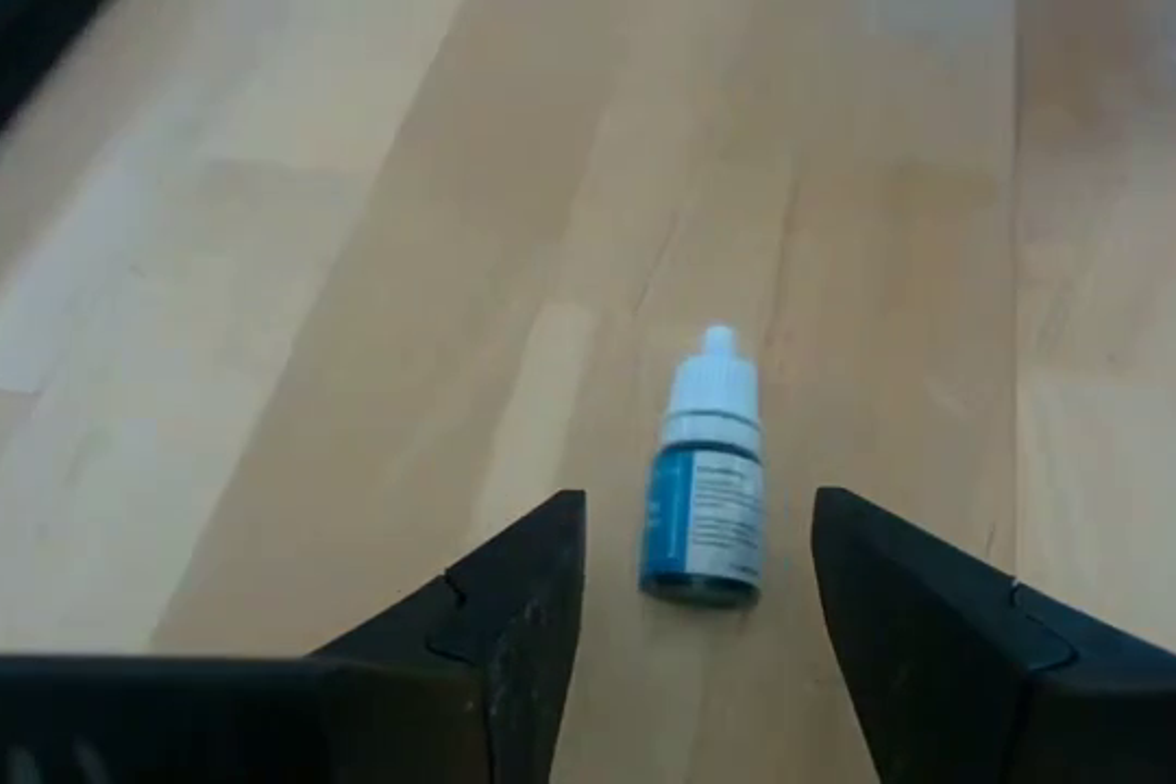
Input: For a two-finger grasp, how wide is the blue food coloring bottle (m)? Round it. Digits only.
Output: 0.02
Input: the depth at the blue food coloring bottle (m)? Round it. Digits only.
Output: 0.12
